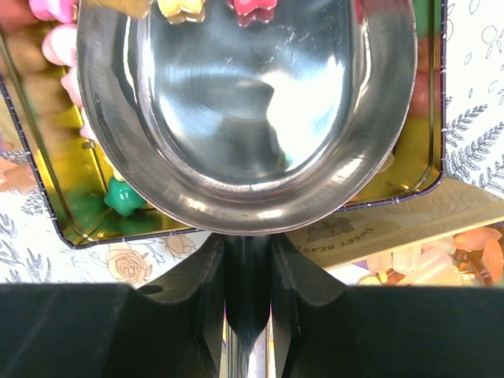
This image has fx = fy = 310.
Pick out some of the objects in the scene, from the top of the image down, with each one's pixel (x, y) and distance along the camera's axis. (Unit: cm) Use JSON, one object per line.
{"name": "pink plastic toy", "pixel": [59, 46], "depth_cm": 14.3}
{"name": "cardboard box", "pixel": [454, 206], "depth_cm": 15.0}
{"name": "pink plastic toy", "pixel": [476, 239], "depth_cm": 16.2}

